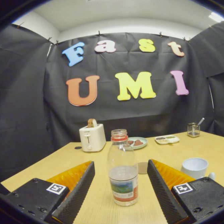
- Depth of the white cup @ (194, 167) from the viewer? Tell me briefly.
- 8 in, roughly.
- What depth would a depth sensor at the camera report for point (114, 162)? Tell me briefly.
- About 7 in.
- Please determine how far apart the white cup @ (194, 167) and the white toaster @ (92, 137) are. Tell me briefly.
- They're about 21 in apart.
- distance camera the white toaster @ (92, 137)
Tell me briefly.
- I'd say 24 in.
